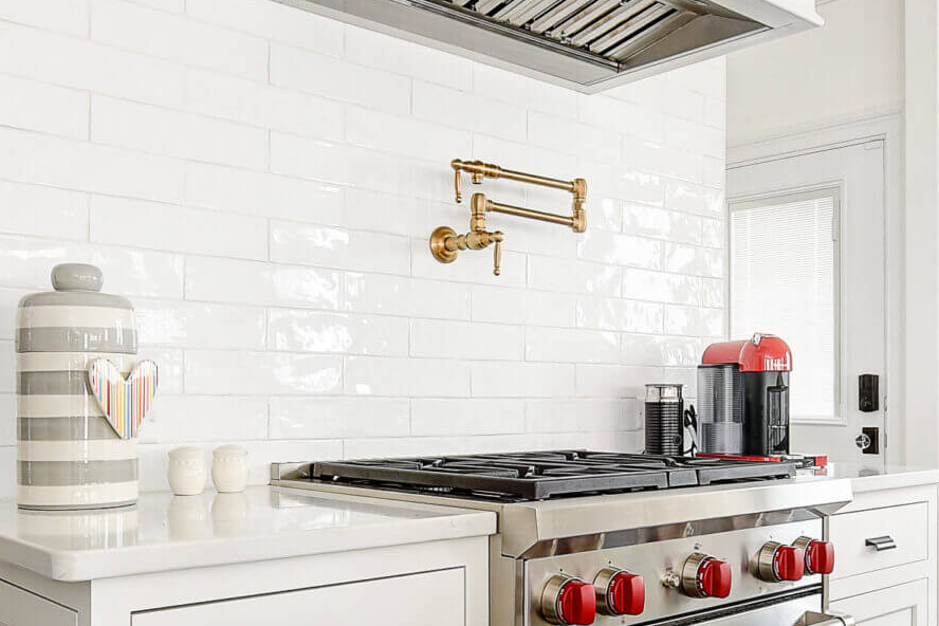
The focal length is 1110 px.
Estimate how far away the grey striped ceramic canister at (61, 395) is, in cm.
144.5
